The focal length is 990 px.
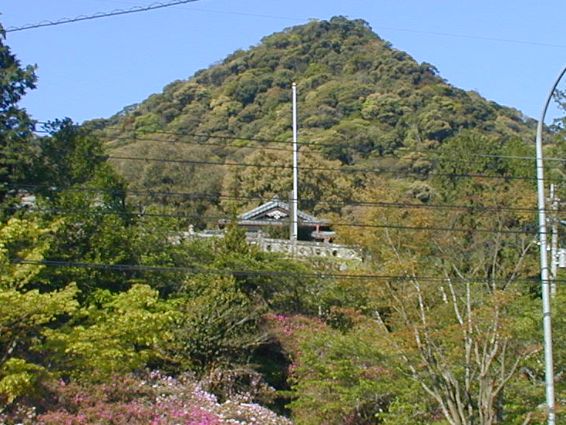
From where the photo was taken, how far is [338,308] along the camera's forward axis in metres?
38.1

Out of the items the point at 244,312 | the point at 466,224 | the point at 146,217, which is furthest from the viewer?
the point at 146,217

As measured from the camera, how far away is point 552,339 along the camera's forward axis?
22.8 meters

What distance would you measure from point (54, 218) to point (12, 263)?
471 inches

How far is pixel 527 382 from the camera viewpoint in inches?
952

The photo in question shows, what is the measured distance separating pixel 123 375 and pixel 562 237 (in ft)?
93.1

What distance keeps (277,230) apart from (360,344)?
33.8m

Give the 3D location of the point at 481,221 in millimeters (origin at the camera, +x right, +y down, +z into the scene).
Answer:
(5305, 249, 26113)

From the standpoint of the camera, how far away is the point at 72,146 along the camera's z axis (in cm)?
4715

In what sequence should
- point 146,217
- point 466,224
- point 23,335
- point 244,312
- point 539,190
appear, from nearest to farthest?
point 539,190
point 23,335
point 466,224
point 244,312
point 146,217

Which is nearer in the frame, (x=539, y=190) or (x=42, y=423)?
(x=539, y=190)

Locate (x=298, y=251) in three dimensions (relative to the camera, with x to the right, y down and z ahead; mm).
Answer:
(726, 1808, 46337)

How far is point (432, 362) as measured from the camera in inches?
894

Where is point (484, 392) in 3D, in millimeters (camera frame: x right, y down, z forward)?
(4511, 4042, 21827)

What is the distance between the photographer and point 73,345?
23.3m

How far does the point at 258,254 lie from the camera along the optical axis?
40.6 metres

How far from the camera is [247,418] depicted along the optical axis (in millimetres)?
28956

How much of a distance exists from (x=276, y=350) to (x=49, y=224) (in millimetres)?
10671

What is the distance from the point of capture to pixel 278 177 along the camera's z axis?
6691cm

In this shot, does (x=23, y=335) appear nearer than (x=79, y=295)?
Yes

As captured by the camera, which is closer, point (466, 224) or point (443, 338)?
point (443, 338)

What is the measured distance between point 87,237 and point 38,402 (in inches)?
504

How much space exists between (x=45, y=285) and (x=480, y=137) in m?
33.7
